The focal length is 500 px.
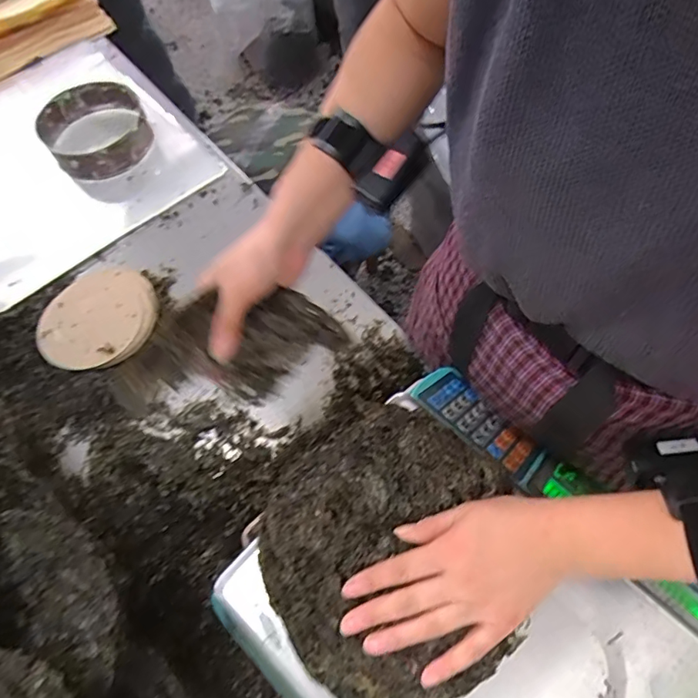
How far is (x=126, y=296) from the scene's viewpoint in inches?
27.71

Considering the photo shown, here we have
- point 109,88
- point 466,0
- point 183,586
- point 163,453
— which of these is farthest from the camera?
point 109,88

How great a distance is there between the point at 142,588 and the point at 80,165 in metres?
0.65

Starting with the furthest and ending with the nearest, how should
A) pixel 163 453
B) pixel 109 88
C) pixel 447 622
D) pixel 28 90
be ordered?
pixel 28 90
pixel 109 88
pixel 163 453
pixel 447 622

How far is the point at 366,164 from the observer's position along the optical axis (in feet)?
1.35

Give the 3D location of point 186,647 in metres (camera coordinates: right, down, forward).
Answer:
(-0.168, 0.308, 0.513)

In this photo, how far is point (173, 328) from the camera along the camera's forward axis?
0.41 meters

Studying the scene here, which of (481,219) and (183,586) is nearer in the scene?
(481,219)

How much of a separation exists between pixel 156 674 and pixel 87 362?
38.6 centimetres

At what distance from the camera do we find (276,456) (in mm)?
610

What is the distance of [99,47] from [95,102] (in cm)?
23.4

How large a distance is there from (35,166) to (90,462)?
0.85 m

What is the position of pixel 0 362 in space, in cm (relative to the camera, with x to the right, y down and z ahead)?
(-47.5, 1.8, 67.9)

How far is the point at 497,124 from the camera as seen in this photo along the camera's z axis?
0.869 ft

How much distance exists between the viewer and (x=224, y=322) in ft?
1.39

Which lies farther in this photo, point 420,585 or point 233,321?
point 233,321

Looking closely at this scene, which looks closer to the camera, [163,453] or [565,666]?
[565,666]

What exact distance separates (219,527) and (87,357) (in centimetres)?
28.9

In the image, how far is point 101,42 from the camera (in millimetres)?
1041

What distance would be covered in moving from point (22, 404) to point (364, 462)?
1.656 feet

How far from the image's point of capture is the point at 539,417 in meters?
0.41

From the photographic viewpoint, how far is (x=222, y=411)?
2.122 feet

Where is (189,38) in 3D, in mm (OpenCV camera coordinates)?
(-735, -1437, 2303)
